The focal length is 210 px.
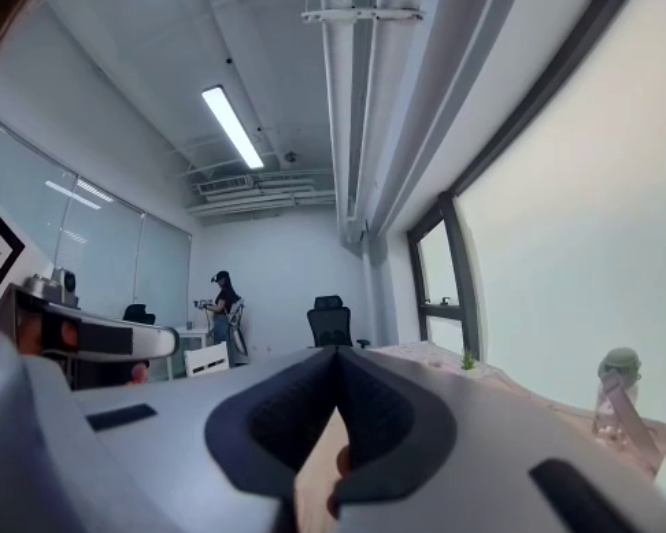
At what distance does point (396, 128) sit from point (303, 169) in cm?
252.3

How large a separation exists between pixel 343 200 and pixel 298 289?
6.244 ft

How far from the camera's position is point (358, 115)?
2.196 metres

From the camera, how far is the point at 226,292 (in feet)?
9.713

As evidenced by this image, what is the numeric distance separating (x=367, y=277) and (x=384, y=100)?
239.4cm

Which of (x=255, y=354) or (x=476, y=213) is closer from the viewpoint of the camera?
(x=476, y=213)

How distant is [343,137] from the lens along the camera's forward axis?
1.085 metres

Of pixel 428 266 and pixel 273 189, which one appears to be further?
pixel 273 189

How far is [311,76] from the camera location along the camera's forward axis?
1656 millimetres

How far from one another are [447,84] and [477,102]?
0.207 metres

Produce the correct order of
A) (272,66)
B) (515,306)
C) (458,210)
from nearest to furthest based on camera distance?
1. (515,306)
2. (458,210)
3. (272,66)

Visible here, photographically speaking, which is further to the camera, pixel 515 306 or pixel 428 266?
pixel 428 266

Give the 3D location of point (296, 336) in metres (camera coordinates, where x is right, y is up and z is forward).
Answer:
(-0.586, -1.135, 3.280)

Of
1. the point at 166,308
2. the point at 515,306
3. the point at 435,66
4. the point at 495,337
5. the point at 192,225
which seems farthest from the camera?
the point at 192,225

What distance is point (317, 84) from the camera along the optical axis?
1763 mm

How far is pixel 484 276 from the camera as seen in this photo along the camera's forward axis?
3.853 feet

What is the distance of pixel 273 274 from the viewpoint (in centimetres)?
345.2

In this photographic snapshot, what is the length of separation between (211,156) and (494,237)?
3799 millimetres

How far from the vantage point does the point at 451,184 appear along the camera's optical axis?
128.1 centimetres

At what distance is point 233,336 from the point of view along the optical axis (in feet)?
10.052

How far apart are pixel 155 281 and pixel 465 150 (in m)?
3.865

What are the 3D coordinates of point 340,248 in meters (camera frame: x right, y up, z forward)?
(0.127, 0.297, 3.450)

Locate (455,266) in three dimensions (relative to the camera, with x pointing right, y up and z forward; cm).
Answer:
(87.0, -1.3, 134.1)
